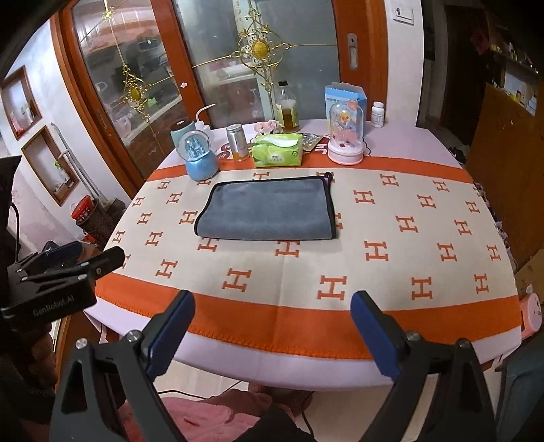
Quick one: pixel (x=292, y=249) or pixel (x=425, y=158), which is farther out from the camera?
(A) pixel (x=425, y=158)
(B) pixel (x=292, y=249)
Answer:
(A) pixel (x=425, y=158)
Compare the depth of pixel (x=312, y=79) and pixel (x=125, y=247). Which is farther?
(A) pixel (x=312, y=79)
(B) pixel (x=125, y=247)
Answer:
(A) pixel (x=312, y=79)
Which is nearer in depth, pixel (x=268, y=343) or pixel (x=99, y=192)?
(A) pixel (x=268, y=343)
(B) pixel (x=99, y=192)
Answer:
(A) pixel (x=268, y=343)
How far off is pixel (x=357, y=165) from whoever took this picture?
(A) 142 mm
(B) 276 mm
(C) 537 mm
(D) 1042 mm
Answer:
(C) 537 mm
